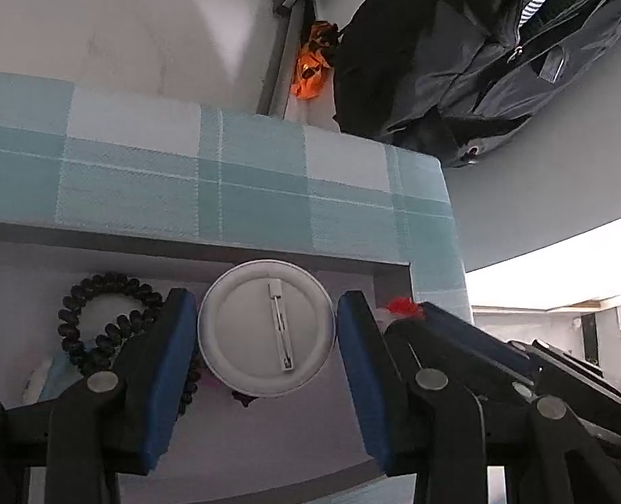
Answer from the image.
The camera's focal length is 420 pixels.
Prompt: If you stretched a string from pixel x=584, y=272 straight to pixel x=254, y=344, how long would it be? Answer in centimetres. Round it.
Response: 69 centimetres

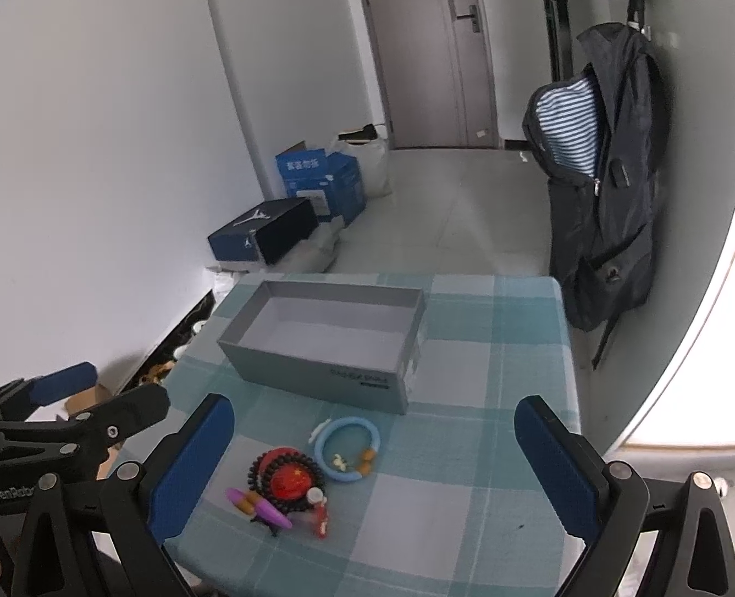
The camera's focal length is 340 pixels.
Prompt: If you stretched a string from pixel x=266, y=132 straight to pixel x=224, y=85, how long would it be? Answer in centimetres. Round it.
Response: 33 centimetres

